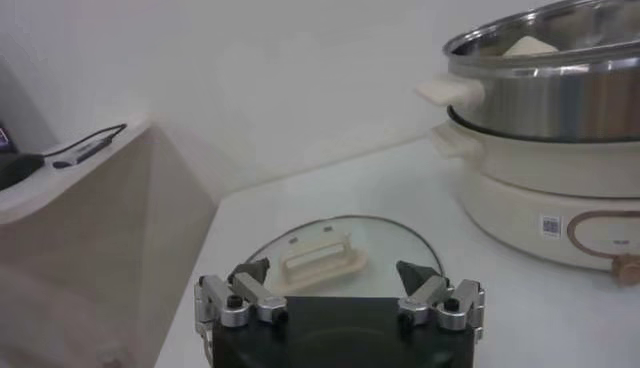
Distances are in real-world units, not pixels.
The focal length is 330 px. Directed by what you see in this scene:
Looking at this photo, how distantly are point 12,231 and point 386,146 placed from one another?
33.81 inches

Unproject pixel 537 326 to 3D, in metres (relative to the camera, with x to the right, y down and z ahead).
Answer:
(0.197, 0.128, 0.297)

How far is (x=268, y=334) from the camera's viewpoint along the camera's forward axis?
0.447 ft

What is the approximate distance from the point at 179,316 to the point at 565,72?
0.488 meters

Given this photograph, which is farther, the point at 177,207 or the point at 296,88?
the point at 177,207

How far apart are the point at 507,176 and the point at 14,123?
85.3 centimetres

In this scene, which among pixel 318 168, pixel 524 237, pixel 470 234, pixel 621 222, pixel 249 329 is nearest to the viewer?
pixel 249 329

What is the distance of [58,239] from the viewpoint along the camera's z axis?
755 mm

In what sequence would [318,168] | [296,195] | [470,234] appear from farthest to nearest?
1. [318,168]
2. [296,195]
3. [470,234]

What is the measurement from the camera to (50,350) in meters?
0.923

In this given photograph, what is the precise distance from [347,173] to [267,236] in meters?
0.210

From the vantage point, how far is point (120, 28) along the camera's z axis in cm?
57.4

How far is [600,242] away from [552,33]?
0.281m

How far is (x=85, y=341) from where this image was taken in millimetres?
916

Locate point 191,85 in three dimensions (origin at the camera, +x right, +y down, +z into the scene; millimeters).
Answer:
(-248, -191, 625)

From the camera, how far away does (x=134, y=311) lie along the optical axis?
0.875 metres

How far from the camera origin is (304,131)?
2.226 ft

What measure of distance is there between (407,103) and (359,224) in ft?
0.992

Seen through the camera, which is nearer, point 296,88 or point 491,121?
point 491,121

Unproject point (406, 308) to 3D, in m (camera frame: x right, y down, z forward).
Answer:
(0.038, 0.055, 0.148)

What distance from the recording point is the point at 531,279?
0.340 m

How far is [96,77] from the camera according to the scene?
0.608 metres
